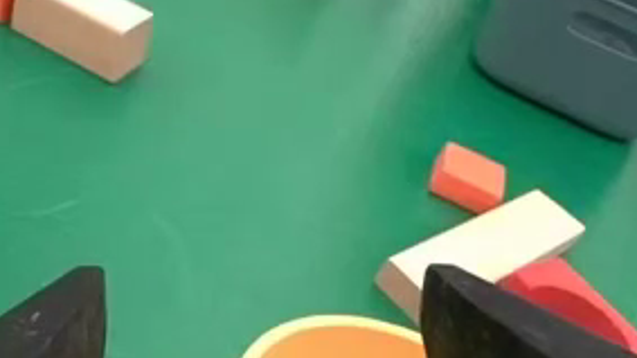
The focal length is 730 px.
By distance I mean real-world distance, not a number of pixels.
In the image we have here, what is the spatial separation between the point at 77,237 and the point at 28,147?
5.4 centimetres

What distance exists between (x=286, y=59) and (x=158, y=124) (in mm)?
119

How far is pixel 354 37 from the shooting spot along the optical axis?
483 mm

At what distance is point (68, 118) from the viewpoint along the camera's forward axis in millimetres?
312

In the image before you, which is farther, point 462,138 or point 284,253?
point 462,138

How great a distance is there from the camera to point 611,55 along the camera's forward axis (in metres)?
0.467

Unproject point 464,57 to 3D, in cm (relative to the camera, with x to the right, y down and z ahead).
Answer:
(9.7, -8.3, 52.2)

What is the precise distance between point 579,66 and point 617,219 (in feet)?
0.346

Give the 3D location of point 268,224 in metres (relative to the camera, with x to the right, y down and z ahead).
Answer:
(-0.022, 0.019, 0.310)

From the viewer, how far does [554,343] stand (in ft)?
0.273

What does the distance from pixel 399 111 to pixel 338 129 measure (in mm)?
55

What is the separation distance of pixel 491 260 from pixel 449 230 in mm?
21

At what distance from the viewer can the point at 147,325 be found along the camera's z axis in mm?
239

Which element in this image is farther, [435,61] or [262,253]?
[435,61]

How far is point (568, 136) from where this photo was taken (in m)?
0.482

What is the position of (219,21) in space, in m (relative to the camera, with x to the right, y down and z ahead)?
(-0.061, -0.095, 0.435)

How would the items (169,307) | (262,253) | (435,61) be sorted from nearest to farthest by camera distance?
(169,307) → (262,253) → (435,61)

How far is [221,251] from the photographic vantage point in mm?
286

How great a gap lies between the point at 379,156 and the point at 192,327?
16.8cm

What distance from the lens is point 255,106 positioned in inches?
14.78

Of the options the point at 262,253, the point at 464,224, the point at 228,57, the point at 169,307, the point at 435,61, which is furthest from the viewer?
the point at 435,61

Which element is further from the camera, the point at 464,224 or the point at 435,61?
the point at 435,61

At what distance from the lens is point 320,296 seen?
28.6 cm
